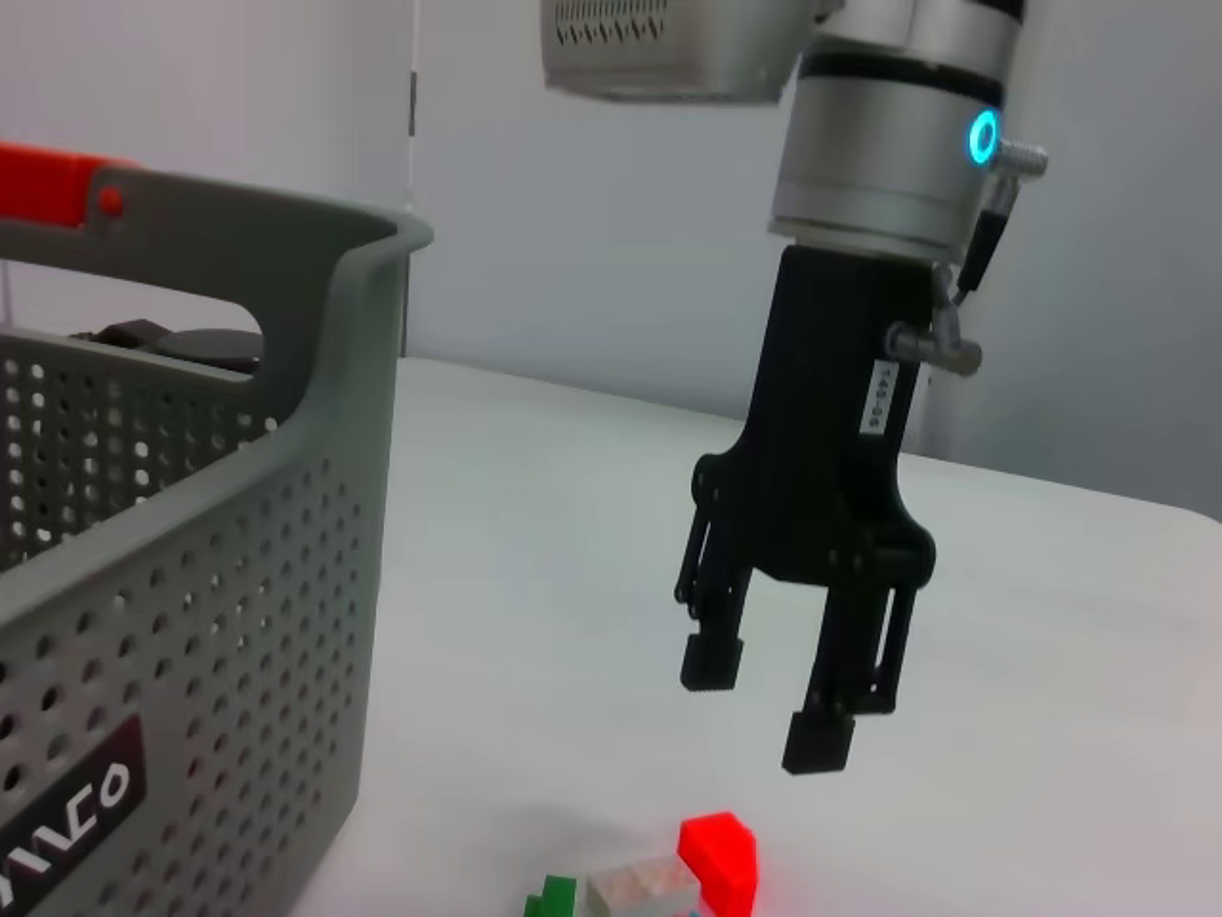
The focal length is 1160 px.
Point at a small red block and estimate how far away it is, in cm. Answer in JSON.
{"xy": [715, 841], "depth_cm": 36.9}
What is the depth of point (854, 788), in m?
0.433
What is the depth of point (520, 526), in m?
0.625
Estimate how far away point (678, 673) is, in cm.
49.7
